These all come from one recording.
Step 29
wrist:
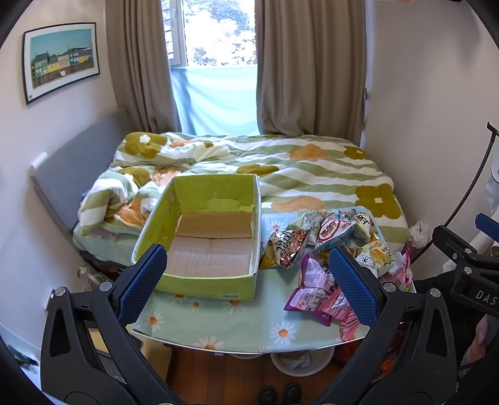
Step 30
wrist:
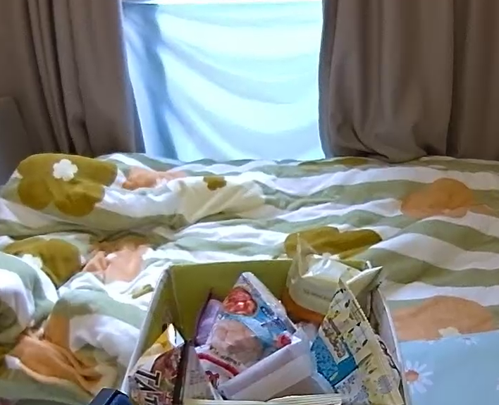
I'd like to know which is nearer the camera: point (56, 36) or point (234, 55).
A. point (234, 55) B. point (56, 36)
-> B
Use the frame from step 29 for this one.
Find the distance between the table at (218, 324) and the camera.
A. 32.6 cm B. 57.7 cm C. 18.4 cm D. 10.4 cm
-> A
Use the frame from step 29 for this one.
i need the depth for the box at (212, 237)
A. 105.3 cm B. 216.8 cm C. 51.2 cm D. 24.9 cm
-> C
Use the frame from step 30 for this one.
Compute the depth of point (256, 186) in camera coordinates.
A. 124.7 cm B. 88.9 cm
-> A
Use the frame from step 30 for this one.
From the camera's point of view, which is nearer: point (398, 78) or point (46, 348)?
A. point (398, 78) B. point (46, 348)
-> B
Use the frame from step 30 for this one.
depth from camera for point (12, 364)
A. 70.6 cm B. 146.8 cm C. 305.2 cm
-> A
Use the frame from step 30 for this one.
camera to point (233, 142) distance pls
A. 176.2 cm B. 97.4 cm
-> A
